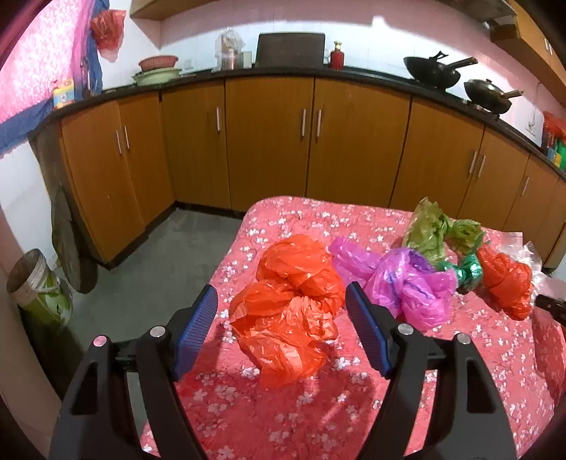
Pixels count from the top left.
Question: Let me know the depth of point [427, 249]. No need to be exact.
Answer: 21 cm

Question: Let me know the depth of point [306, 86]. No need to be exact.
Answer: 70 cm

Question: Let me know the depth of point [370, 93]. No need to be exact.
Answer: 65 cm

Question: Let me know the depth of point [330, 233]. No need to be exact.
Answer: 27 cm

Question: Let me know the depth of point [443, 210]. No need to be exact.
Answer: 82 cm

